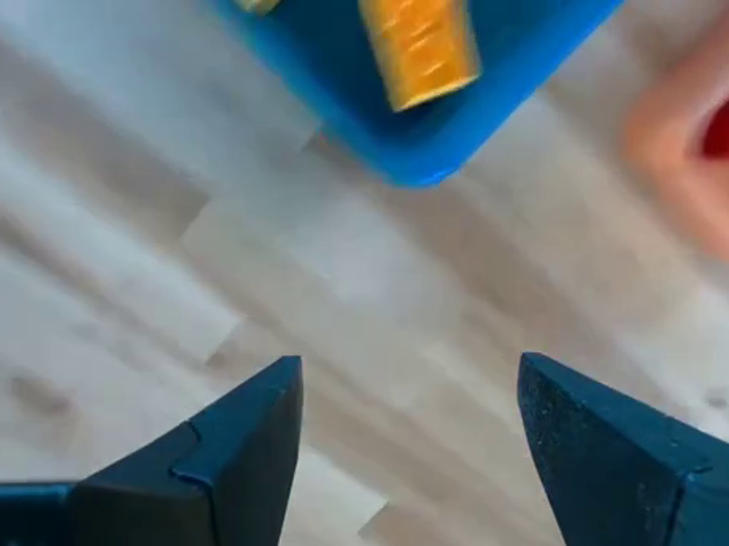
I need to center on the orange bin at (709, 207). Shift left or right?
Right.
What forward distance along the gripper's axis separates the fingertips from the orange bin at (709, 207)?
16.3 centimeters ahead.
